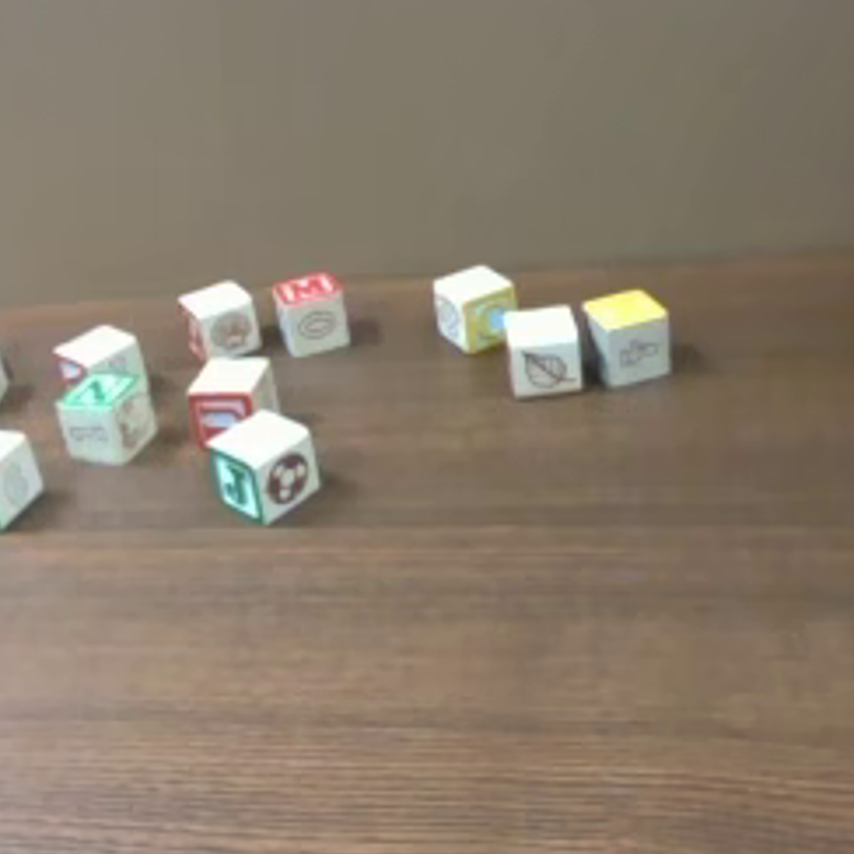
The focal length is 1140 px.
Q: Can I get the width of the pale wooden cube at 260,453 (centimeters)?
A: 4.4 cm
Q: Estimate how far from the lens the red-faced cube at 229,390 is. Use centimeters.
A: 48.9 cm
